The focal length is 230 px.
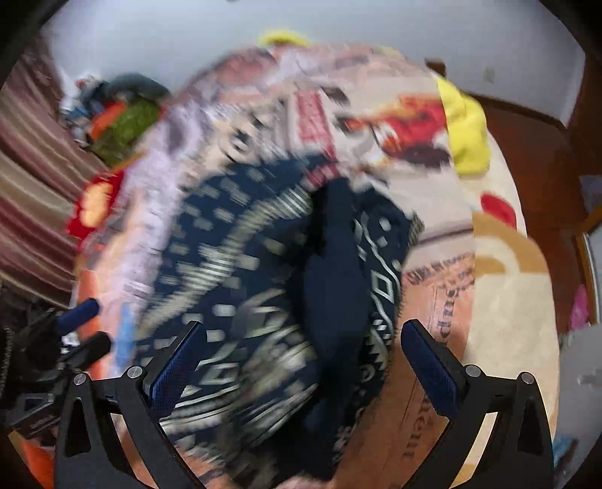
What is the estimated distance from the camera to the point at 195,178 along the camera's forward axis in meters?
0.32

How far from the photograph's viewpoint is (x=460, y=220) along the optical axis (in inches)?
6.61

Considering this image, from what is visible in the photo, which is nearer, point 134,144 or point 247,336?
point 247,336

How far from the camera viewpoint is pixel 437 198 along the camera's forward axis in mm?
189

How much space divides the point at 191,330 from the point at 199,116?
1.830ft

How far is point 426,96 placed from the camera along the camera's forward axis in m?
0.26

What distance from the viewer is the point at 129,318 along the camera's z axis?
0.33 metres

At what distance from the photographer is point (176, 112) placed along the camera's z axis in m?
0.48

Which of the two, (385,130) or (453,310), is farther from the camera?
(385,130)

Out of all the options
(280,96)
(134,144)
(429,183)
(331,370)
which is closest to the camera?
(331,370)

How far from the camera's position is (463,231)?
16.3 cm

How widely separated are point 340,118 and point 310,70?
274mm

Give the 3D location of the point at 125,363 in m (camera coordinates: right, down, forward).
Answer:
(-0.335, 0.207, 0.303)

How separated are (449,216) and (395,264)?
7.3 cm

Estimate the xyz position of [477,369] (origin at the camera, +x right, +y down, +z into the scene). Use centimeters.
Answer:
(6.6, 4.3, 6.0)

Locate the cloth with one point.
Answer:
(286, 271)

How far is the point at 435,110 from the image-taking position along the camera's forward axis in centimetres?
24.9

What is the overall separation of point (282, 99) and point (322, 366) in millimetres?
366
